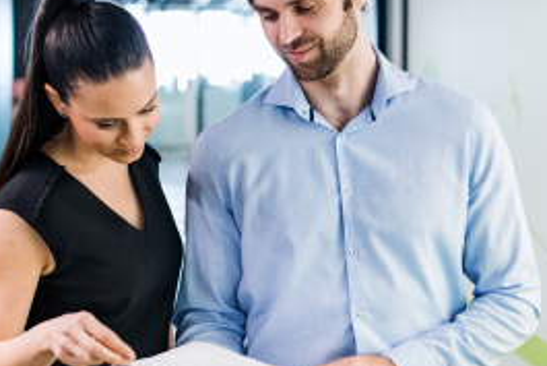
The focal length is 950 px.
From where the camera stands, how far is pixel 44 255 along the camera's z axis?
4.58ft

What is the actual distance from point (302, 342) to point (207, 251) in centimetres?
23

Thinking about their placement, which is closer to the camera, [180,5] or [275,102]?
[275,102]

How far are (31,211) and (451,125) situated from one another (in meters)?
0.69

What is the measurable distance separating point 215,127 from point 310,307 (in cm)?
35

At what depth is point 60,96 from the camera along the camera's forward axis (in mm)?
1456

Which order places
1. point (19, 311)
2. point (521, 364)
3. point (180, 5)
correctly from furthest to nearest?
point (180, 5), point (521, 364), point (19, 311)

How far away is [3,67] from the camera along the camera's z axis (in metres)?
5.87

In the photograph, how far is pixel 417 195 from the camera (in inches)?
60.9

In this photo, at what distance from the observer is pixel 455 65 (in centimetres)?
351

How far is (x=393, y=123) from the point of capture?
1.59 m

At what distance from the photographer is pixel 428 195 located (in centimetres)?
154

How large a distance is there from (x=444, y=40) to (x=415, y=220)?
2209mm

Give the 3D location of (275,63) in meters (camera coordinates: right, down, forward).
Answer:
(0.02, -0.94, 7.42)

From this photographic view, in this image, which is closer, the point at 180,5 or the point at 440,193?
the point at 440,193

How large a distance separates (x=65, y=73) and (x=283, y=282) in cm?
48

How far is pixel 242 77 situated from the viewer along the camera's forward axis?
1098 cm

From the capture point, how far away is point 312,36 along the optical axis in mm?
1557

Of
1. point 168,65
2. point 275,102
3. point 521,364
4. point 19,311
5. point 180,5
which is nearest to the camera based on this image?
point 19,311

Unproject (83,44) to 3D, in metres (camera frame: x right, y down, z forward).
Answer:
(-0.29, -0.21, 1.42)

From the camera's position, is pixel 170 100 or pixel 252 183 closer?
pixel 252 183

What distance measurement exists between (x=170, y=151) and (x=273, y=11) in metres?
16.3

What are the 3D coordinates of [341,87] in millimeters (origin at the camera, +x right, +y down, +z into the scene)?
(117, -164, 1642)
